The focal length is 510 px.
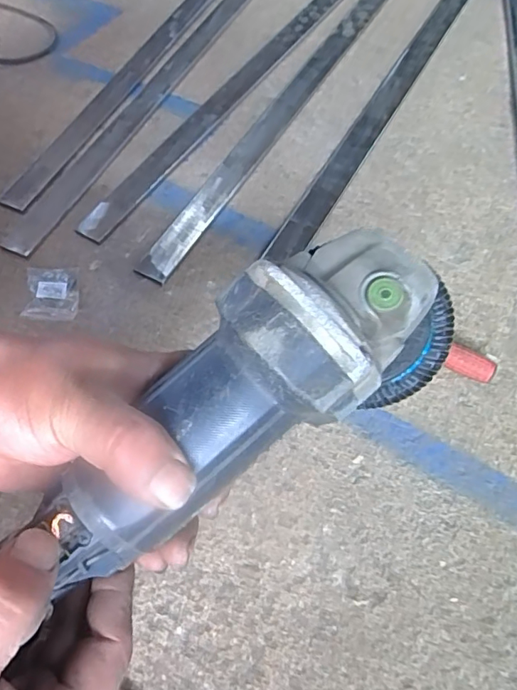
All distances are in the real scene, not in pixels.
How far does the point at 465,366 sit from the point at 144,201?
41.6 centimetres

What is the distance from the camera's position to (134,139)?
0.702 metres

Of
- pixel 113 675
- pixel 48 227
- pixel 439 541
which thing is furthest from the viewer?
pixel 48 227

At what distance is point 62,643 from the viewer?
8.28 inches

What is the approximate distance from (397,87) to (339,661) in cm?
74.2

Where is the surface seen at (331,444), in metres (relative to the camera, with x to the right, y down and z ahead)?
(0.066, 0.095, 0.495)

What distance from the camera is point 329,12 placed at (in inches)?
35.07

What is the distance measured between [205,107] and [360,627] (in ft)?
2.206

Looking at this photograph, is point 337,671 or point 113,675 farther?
point 337,671

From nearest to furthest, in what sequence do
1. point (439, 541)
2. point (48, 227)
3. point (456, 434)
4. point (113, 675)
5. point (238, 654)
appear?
point (113, 675)
point (238, 654)
point (439, 541)
point (456, 434)
point (48, 227)

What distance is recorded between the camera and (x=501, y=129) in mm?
777

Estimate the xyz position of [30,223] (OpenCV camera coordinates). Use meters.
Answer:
(-0.282, -0.149, 0.605)

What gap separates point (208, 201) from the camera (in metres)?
0.643

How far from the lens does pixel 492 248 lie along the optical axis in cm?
64.9

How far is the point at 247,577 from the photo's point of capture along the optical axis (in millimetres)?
424

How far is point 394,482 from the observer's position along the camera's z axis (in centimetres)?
48.2

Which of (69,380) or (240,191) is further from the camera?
(240,191)

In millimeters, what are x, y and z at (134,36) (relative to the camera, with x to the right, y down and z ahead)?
(-206, -502, 827)

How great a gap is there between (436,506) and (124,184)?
0.507 m

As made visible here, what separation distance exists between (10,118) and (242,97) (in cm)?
33.9

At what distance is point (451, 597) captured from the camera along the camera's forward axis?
1.432ft

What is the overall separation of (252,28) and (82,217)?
49.0 centimetres

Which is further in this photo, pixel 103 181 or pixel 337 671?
pixel 103 181
